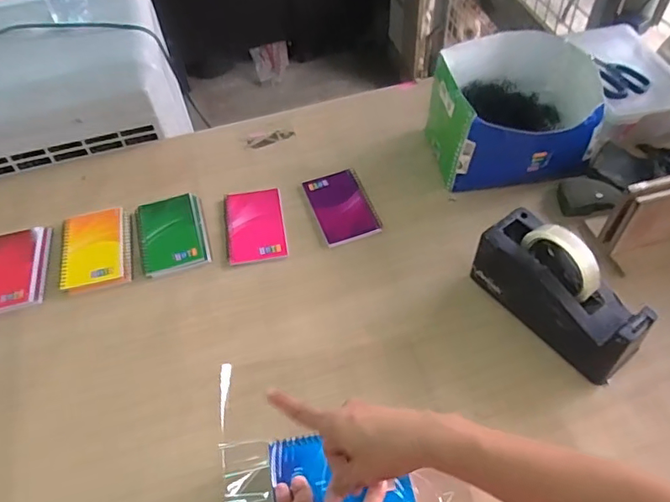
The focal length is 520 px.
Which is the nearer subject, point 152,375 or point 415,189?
point 152,375

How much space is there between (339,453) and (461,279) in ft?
1.09

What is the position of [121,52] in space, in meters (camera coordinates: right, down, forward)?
(-0.343, -0.319, 0.830)

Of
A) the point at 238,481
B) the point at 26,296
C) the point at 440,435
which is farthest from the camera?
the point at 26,296

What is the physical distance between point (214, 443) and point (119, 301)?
26.1 centimetres

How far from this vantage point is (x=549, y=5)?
4.707ft

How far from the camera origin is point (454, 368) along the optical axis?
0.61m

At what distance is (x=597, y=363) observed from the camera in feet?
1.93

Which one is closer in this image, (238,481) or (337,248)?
(238,481)

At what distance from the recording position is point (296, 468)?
50.6 cm

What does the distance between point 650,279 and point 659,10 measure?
768mm

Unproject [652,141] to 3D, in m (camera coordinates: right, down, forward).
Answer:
(0.560, -0.193, 0.906)

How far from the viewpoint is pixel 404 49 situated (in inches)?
99.64

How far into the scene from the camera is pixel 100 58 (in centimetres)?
83.6

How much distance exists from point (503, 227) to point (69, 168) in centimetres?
73.0

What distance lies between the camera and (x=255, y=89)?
107.08 inches

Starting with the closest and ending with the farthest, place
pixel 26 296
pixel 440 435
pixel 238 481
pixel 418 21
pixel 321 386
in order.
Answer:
1. pixel 440 435
2. pixel 238 481
3. pixel 321 386
4. pixel 26 296
5. pixel 418 21

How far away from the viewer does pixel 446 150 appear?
787 millimetres

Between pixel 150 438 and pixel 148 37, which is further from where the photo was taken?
pixel 148 37

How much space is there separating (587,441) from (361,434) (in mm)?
300

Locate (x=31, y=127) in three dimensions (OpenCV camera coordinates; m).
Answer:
(-0.506, -0.207, 0.863)

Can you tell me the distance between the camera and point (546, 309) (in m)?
0.61

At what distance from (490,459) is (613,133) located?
67.9cm
